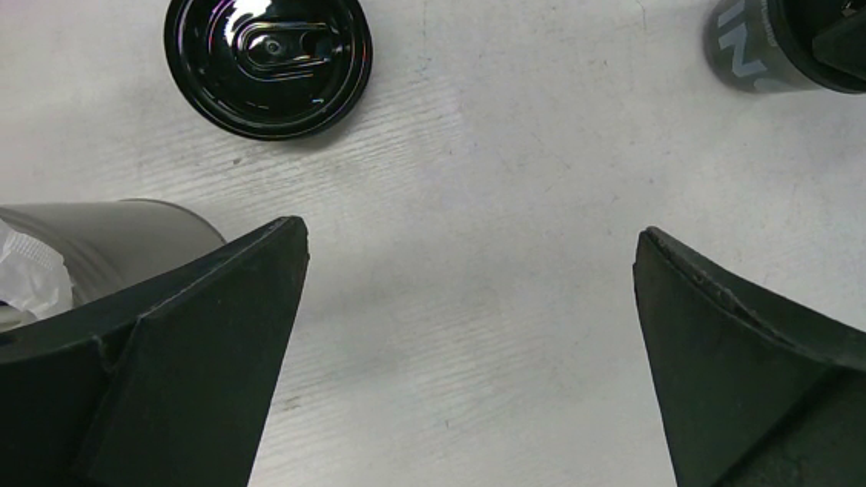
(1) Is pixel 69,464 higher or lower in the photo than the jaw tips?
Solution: Lower.
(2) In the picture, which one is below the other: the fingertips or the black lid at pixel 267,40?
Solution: The fingertips.
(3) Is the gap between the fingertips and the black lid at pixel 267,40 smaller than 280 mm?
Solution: Yes.
